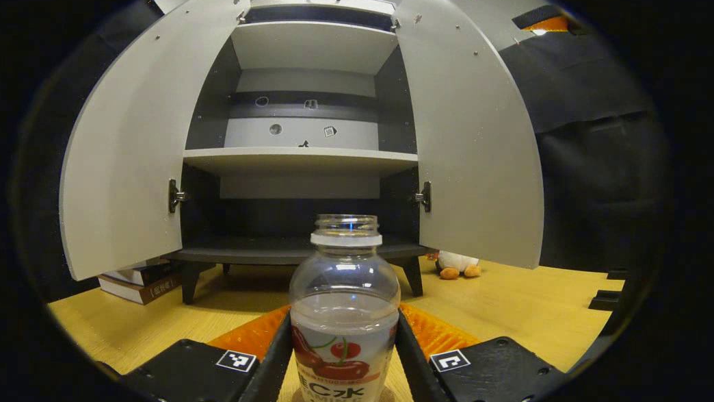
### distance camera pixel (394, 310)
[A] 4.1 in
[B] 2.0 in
[A]

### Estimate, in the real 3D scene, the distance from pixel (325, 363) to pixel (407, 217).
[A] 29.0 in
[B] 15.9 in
[B]

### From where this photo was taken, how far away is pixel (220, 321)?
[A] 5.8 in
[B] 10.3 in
[B]

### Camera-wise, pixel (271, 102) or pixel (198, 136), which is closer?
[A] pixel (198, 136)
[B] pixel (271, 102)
[A]

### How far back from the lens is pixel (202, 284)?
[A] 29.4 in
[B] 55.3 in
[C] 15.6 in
[C]

